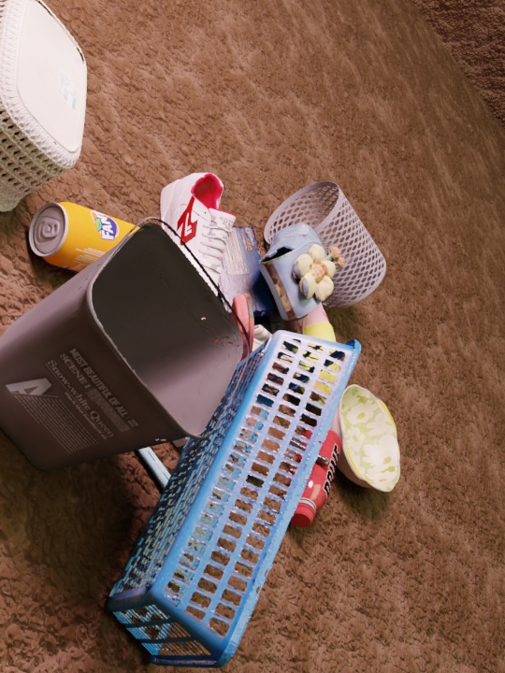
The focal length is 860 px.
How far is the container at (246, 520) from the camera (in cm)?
92.9
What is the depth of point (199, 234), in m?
1.224
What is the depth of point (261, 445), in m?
1.235
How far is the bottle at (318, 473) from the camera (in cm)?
131.3
